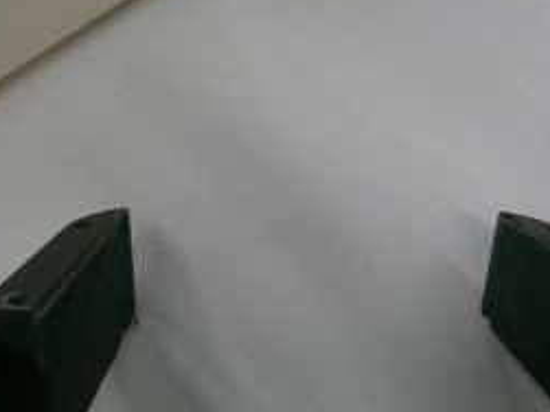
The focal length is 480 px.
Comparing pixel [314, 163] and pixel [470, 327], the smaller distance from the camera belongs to pixel [470, 327].
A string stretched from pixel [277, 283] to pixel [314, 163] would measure 1.3 inches.
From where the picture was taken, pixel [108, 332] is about 3.0 inches away.
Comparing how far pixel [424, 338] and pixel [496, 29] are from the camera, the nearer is pixel [424, 338].
